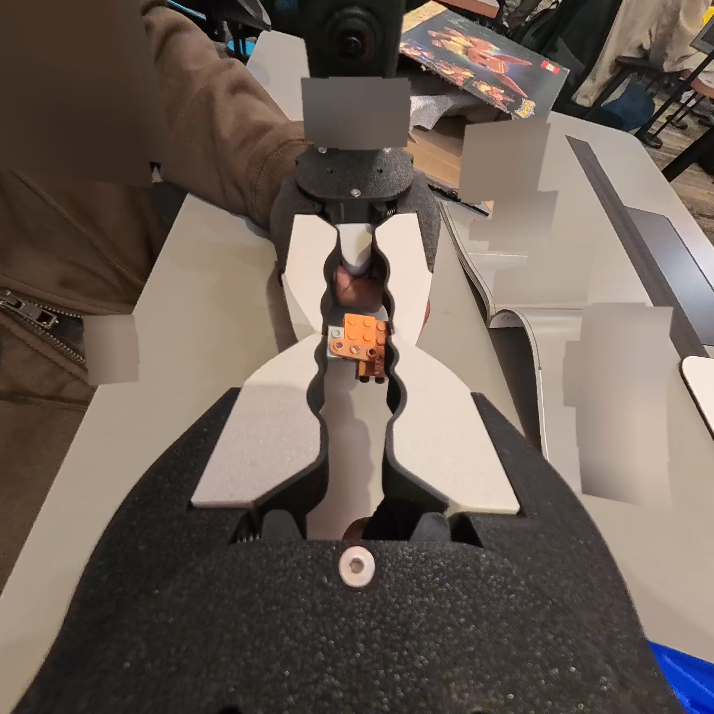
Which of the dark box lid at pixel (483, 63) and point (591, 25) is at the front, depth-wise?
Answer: the dark box lid at pixel (483, 63)
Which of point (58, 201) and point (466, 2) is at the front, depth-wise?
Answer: point (58, 201)
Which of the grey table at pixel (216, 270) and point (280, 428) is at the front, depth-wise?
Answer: point (280, 428)
